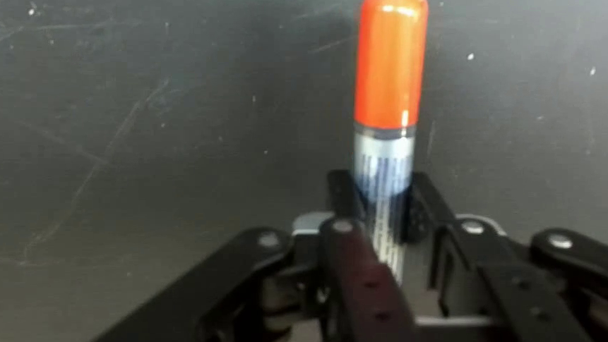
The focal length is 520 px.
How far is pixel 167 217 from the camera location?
208 mm

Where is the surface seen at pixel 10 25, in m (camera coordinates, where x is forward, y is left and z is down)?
(0.171, 0.100, -0.050)

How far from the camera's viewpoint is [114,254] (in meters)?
0.215

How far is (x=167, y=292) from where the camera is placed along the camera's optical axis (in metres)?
0.102

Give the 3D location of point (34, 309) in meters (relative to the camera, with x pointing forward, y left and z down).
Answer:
(0.225, 0.118, 0.060)

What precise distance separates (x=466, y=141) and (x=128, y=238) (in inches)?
5.51

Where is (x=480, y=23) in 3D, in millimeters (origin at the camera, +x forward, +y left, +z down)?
(179, -61, -51)

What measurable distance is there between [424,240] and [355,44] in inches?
2.88

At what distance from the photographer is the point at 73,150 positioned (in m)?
0.193

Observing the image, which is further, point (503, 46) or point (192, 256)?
point (192, 256)

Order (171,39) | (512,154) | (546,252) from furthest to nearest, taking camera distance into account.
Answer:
1. (512,154)
2. (171,39)
3. (546,252)

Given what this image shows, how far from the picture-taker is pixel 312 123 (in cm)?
19.3

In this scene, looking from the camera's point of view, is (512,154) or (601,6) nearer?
(601,6)

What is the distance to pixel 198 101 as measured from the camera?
187 millimetres

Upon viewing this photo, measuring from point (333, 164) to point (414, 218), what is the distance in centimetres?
5.1

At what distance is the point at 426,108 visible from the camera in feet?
0.631

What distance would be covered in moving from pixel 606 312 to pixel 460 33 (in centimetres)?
10.1

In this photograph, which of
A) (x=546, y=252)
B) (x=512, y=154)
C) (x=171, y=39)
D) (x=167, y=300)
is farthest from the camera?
(x=512, y=154)

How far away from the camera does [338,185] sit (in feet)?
0.512

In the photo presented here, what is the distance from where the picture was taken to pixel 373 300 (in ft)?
0.310

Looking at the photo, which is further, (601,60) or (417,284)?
(417,284)

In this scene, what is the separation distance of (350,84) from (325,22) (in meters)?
0.024
